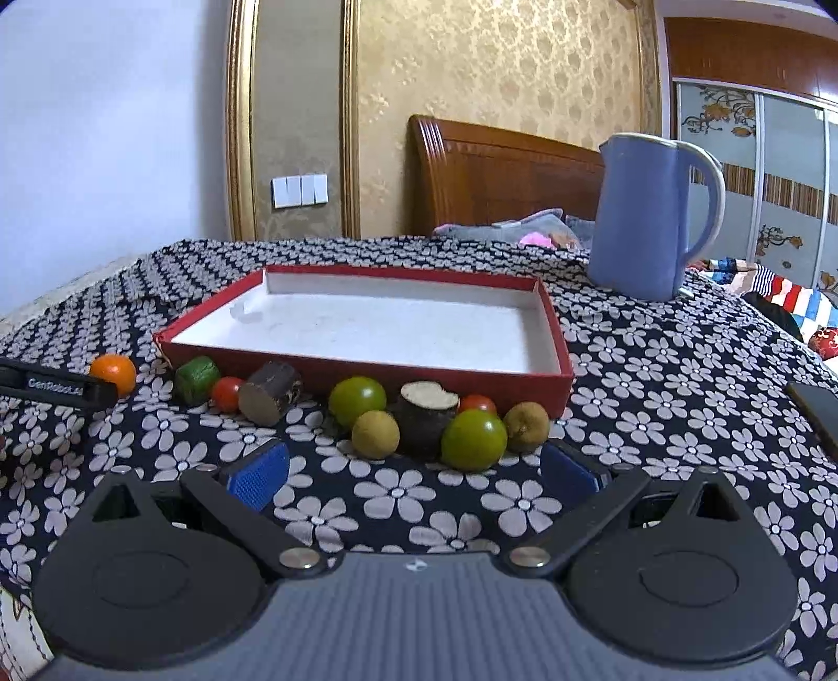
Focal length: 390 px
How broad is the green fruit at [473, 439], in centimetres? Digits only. 3.5
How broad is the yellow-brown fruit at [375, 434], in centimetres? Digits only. 2.7
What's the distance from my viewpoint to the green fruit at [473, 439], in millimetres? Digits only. 195
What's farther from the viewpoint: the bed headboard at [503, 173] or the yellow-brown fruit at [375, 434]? bed headboard
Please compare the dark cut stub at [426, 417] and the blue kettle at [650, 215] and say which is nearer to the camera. dark cut stub
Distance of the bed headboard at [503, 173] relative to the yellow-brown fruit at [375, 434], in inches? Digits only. 58.9
